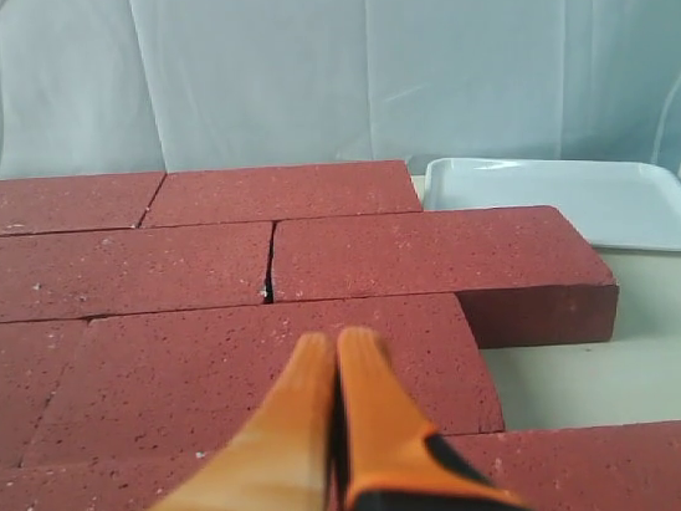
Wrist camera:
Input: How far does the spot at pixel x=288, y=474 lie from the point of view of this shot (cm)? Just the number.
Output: 7.2
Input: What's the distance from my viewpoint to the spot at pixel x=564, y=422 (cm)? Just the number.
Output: 38.2
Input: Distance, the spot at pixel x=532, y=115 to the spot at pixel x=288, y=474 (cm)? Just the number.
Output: 69.5
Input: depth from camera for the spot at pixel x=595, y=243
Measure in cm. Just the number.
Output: 54.4
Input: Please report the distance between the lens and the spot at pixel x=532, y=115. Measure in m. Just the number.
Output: 0.701
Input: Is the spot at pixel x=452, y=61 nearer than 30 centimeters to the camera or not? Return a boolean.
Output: False
